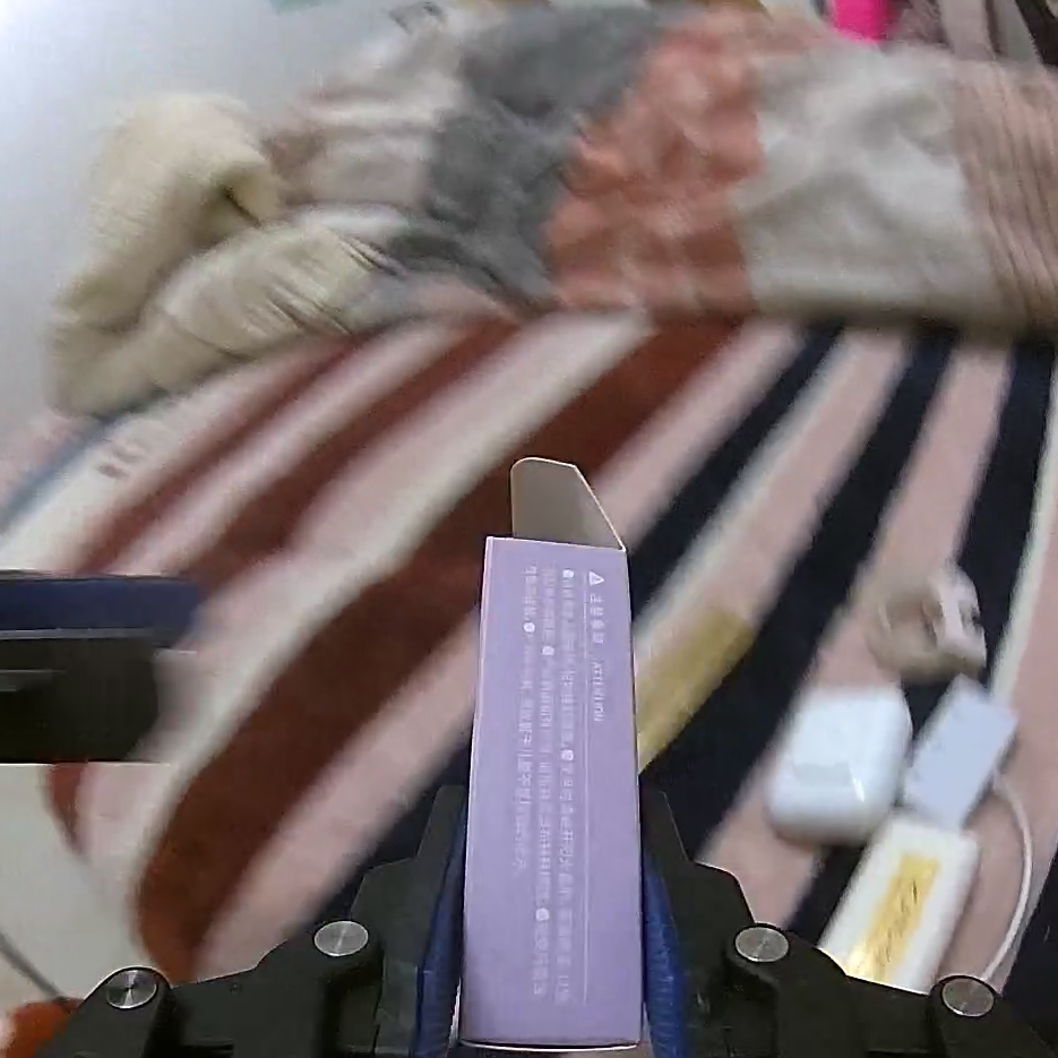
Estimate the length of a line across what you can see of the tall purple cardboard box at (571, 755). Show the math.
Real size ≈ 2.5 cm
Edge pixels: (471, 752), (636, 758)
Size in pixels = √((636 - 471)² + (758 - 752)²) = 165 px
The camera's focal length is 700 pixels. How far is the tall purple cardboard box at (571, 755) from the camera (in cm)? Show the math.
Depth = focal length · real size / size in pixels = 700 · 2.5 / 165 = 10.6 cm
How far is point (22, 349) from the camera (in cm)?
114.8
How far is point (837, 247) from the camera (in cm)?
36.5
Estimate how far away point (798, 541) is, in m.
0.283
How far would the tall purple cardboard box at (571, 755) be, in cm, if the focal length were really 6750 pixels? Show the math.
Depth = focal length · real size / size in pixels = 6750 · 2.5 / 165 = 102.3 cm
